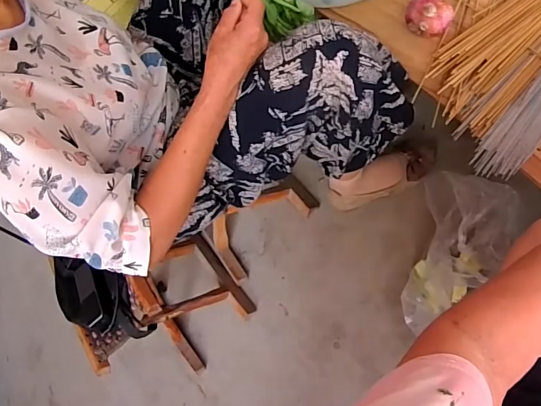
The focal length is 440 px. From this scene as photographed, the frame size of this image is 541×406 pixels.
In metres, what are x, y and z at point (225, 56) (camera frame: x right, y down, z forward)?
(-0.061, -0.178, 0.521)

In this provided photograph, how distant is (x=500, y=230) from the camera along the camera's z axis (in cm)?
64.8

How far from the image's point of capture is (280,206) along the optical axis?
101.9 cm

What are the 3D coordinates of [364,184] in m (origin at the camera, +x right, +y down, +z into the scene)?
(0.187, -0.036, 0.854)

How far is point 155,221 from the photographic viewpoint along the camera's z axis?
0.514 m

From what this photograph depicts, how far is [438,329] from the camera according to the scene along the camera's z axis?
300 mm

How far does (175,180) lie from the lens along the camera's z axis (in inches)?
20.51

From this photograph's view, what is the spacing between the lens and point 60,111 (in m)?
0.458

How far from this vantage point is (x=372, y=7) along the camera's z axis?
2.285 ft

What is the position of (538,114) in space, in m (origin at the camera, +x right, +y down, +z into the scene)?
(0.366, -0.120, 0.512)

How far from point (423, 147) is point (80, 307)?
2.571 feet

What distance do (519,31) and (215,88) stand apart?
454 mm

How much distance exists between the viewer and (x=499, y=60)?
0.549 m

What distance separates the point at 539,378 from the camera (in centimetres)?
33.3
